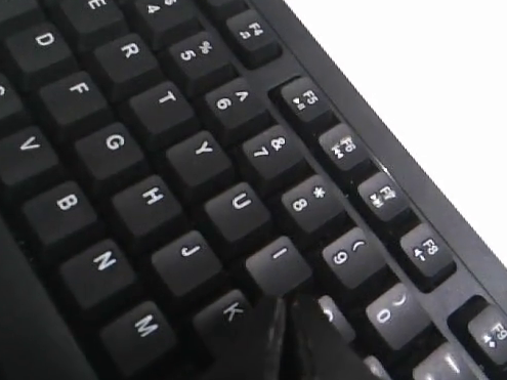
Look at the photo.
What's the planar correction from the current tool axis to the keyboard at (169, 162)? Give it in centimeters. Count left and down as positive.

(+3, -4)

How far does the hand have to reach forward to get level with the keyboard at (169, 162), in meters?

0.04

